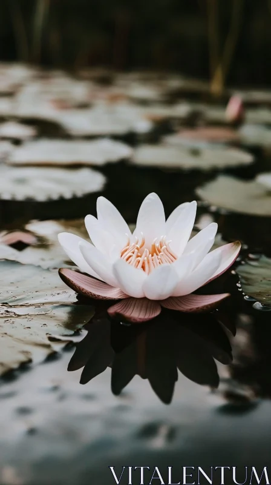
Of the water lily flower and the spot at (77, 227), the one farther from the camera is the spot at (77, 227).
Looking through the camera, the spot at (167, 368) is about 535 mm away.
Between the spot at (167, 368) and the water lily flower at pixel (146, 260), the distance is 93 mm.
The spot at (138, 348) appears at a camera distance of 552 mm.
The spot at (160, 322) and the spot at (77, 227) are 198 mm apart.
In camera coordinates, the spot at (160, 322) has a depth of 581 mm.
